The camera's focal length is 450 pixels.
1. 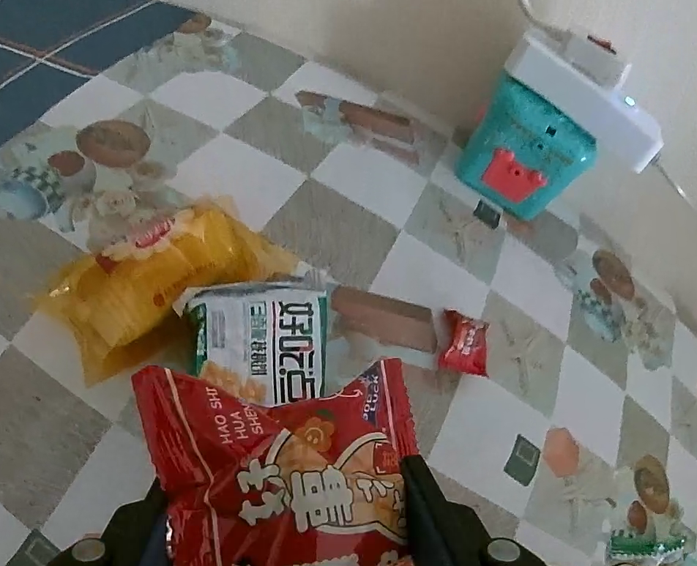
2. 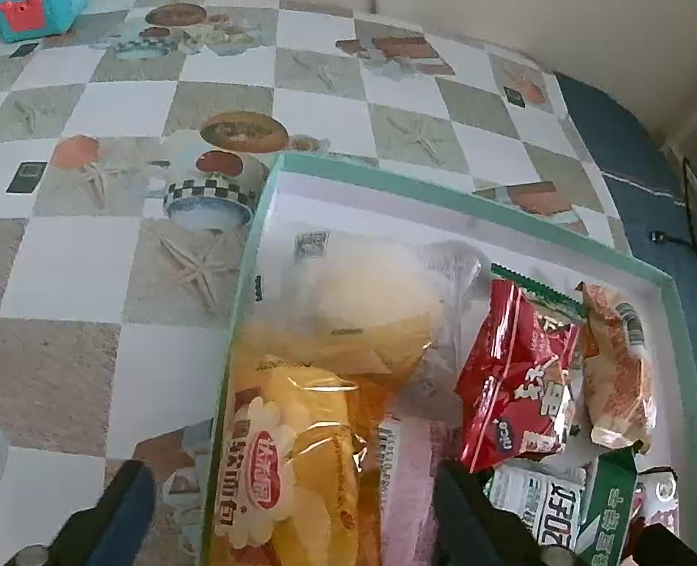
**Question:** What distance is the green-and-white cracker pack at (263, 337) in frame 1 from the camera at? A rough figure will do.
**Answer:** The green-and-white cracker pack at (263, 337) in frame 1 sits 17 cm from the camera.

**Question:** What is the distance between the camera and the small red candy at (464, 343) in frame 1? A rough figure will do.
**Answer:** The small red candy at (464, 343) in frame 1 is at a depth of 23 cm.

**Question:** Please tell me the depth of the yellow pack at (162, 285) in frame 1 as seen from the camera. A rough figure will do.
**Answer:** The range from the camera to the yellow pack at (162, 285) in frame 1 is 17 cm.

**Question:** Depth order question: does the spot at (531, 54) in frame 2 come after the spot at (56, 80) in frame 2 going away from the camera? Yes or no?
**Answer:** Yes.

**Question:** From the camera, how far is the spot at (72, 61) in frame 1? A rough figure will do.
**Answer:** From where the picture was taken, the spot at (72, 61) in frame 1 is about 28 cm away.

